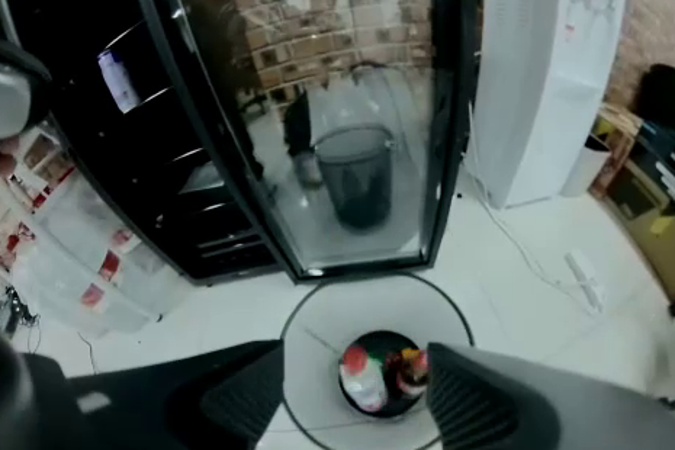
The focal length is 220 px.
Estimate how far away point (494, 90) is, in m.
0.517
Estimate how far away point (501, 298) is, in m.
0.491
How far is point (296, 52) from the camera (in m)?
0.221
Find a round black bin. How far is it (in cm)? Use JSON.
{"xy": [354, 156], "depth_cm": 34.1}
